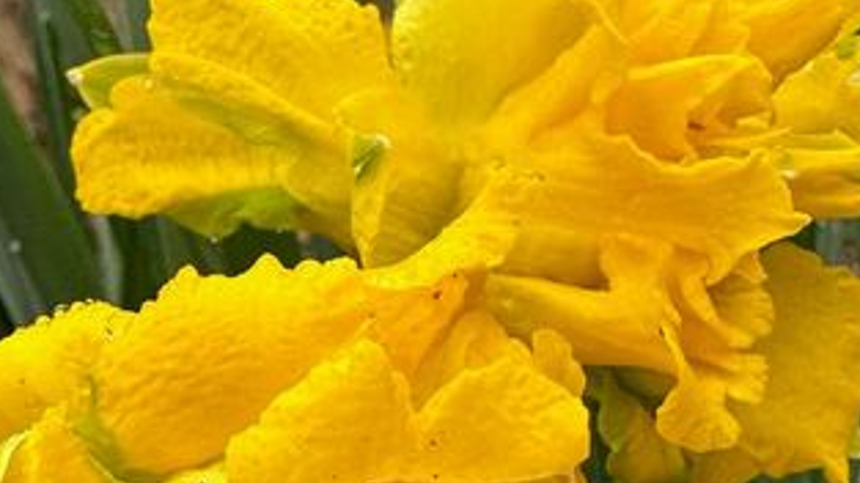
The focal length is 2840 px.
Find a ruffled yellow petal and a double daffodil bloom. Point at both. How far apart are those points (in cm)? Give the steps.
Ruffled yellow petal: pixel (254, 349), depth ≈ 26.6 cm
Double daffodil bloom: pixel (570, 135), depth ≈ 27.7 cm
Difference across the image ≈ 3.6 cm
Depth difference = 27.7 − 26.6 = 1.1 cm
Total distance = √(difference across the image² + depth difference²) = √(3.6² + 1.1²) = 3.8 cm
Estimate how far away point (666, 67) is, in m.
0.273
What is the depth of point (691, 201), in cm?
27.3
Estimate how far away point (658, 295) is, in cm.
27.1
